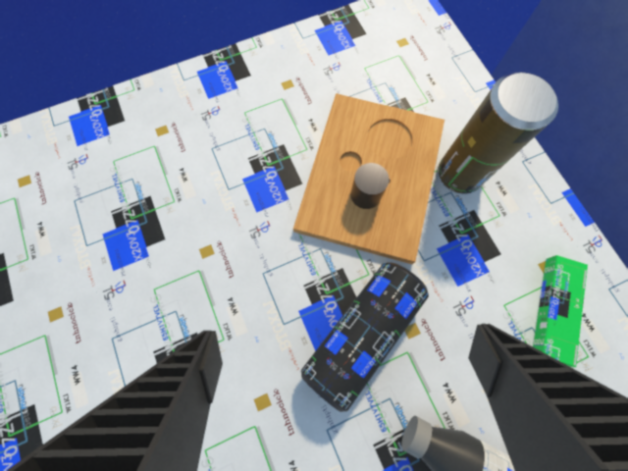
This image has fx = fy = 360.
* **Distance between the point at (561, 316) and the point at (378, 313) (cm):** 19cm
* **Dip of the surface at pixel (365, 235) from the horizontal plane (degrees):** 0°
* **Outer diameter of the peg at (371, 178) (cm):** 3cm
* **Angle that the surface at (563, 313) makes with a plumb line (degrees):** 90°
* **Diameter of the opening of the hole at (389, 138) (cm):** 5cm
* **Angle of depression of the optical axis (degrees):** 73°
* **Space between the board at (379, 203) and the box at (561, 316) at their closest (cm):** 13cm
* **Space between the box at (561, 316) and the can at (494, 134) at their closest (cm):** 10cm
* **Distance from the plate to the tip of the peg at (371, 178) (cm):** 4cm
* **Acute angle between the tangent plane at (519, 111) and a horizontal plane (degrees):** 0°
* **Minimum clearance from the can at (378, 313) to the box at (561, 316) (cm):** 12cm
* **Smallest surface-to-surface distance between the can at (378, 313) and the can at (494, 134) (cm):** 12cm
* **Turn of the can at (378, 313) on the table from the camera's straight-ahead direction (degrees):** 38°
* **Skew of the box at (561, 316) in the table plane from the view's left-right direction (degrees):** 72°
